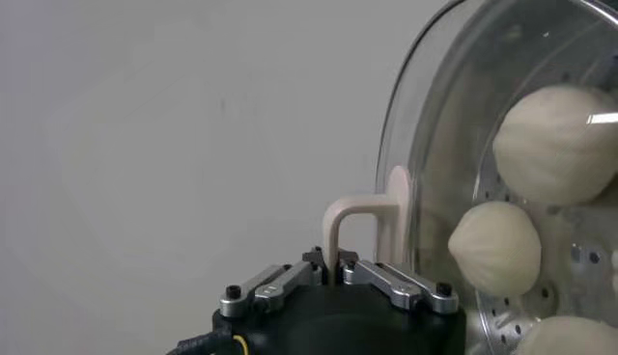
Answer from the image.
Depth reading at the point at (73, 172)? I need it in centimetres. 50.3
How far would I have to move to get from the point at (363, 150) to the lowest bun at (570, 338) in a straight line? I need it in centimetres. 34.7
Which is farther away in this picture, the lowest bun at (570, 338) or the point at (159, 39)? point at (159, 39)
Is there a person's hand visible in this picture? No, there is no person's hand in view.
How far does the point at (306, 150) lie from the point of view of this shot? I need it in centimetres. 49.2
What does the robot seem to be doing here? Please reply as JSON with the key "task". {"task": "gripping the handle of a clear lid over a steamer of buns, probably to lift or place the lid"}
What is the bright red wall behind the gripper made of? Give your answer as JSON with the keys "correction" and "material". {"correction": "the plain surface in the background is pale grey, not bright red", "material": "can't be told from the photo"}
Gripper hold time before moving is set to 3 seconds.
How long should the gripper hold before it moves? The gripper should hold for 3 seconds before moving.
